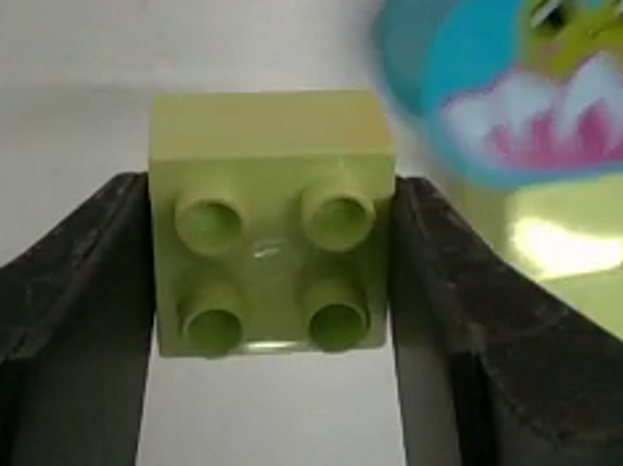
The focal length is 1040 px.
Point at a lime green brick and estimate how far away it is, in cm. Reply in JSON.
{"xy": [269, 184], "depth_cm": 13.2}
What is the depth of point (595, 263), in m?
0.189
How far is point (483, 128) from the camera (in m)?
0.178
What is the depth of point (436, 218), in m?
0.123
